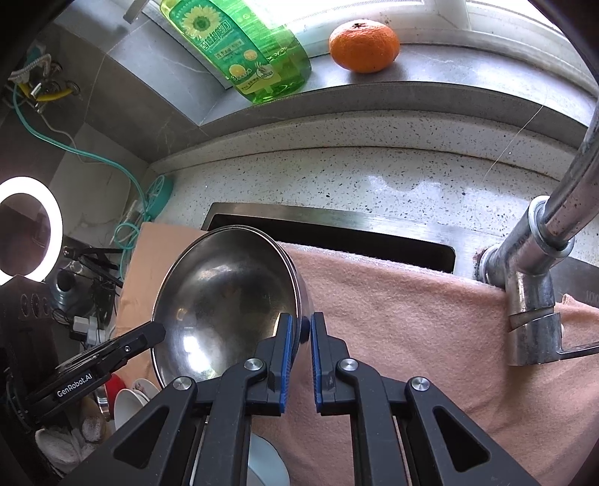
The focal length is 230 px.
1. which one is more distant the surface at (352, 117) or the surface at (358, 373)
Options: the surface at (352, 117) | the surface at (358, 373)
the surface at (352, 117)
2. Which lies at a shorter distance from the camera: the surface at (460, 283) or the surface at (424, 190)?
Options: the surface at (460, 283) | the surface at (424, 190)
the surface at (460, 283)
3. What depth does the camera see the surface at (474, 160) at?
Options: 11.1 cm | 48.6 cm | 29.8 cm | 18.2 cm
18.2 cm
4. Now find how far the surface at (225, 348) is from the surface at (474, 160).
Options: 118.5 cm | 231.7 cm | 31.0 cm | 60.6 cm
31.0 cm
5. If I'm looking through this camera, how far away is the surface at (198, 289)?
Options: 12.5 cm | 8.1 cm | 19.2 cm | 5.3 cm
19.2 cm
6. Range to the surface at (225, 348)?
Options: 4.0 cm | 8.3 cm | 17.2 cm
17.2 cm
